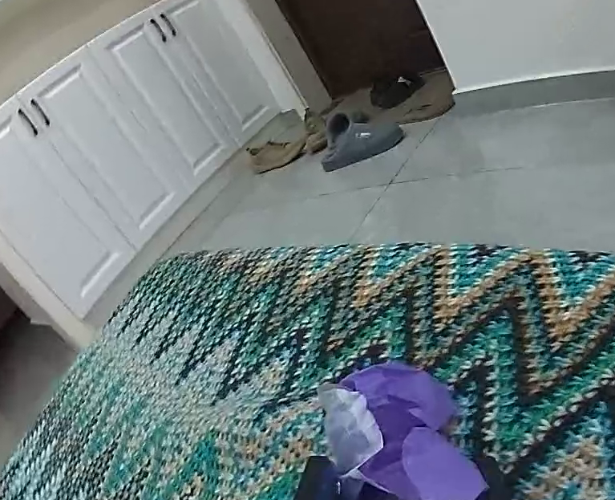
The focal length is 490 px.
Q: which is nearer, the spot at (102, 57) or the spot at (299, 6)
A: spot at (102, 57)
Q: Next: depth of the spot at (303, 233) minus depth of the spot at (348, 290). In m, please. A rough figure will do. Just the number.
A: 1.2
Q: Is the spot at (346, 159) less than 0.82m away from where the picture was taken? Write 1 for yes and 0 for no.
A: 0
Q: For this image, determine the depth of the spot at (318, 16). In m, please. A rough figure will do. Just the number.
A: 2.2
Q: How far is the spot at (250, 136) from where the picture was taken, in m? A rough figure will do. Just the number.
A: 2.4
